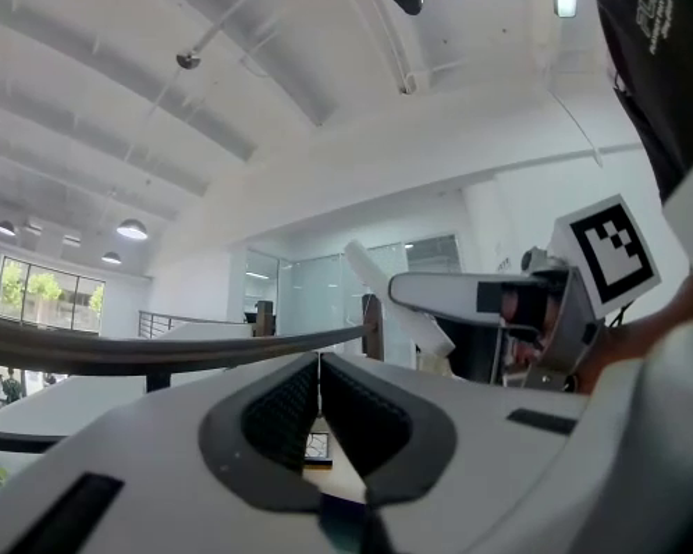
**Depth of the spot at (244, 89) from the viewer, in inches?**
69.9 inches, roughly.

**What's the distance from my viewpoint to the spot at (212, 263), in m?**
About 3.310 meters.

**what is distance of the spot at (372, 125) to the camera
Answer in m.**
Around 2.056 meters.

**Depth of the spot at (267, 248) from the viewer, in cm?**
The camera is 407.3 centimeters from the spot at (267, 248).

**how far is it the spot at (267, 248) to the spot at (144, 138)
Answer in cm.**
It's about 305.8 centimeters.

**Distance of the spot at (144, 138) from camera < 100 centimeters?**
No

